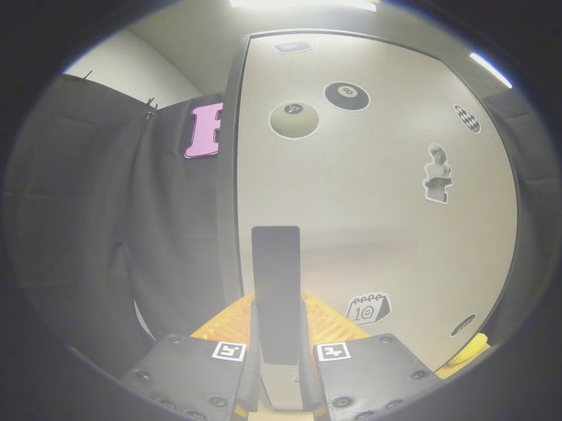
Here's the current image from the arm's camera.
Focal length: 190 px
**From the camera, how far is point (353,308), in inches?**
5.1 inches

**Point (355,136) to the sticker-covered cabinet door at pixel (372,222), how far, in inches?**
3.2 inches

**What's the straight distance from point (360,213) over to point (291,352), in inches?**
5.0 inches

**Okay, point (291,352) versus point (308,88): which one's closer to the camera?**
point (291,352)

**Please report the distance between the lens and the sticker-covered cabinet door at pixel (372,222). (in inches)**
5.1 inches

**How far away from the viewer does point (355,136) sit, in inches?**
5.3 inches

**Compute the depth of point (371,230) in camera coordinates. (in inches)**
5.1 inches

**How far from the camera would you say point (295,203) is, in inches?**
5.5 inches

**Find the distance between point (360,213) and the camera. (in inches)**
5.2 inches

